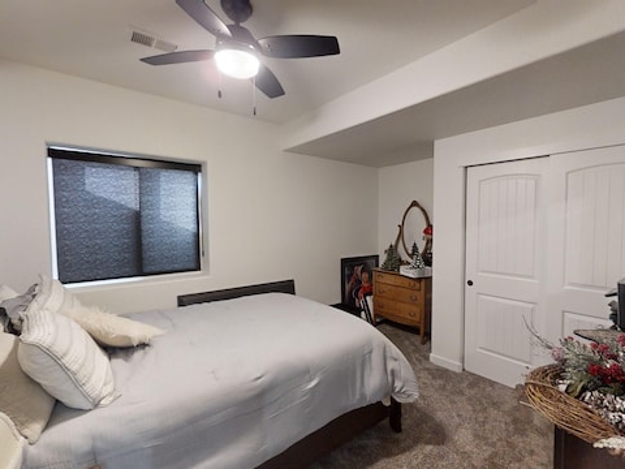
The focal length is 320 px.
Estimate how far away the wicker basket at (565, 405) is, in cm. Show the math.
Opposite edges: (530, 370), (594, 443)
Actual span ≈ 24.3 cm
Span in the image = √((594 - 530)² + (443 - 370)²) = 97 px
Distance = focal length × actual span / span in the image = 320 × 24.3 / 97 = 80.2 cm
